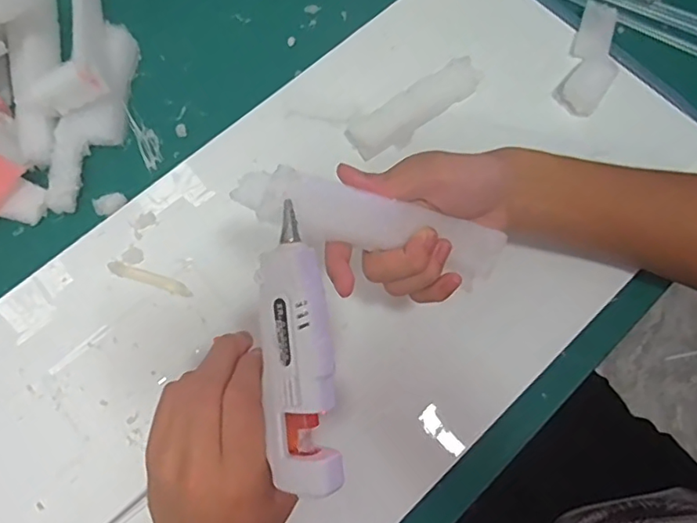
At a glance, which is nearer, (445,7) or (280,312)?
(280,312)

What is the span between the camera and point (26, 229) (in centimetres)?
42.2

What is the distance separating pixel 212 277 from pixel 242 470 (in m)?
0.171

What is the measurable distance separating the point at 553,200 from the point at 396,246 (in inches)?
4.48

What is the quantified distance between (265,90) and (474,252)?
0.237 meters

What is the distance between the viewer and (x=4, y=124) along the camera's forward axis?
428 mm

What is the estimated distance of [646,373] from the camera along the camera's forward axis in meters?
1.157

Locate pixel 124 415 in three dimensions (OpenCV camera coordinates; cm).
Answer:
(-15.4, 10.4, 37.8)

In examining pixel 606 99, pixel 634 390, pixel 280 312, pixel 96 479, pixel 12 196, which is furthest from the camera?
pixel 634 390

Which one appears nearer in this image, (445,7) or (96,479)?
(96,479)

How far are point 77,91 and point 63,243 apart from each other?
0.118 m

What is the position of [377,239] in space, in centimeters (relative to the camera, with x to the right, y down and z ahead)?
(1.6, -1.3, 31.4)

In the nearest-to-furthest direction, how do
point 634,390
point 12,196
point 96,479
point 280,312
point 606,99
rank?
point 280,312 → point 96,479 → point 12,196 → point 606,99 → point 634,390

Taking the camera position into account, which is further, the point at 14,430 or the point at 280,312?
the point at 14,430

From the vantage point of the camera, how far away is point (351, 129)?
17.05 inches

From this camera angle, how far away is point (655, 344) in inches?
45.36

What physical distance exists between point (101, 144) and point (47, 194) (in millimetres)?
58

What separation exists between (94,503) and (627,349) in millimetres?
1086

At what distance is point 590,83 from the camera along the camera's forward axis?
45.7 cm

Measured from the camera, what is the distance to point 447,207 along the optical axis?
326mm

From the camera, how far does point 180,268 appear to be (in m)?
0.407

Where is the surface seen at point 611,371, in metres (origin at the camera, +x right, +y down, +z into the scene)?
(0.539, 0.222, 1.174)

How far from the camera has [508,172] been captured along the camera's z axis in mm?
349
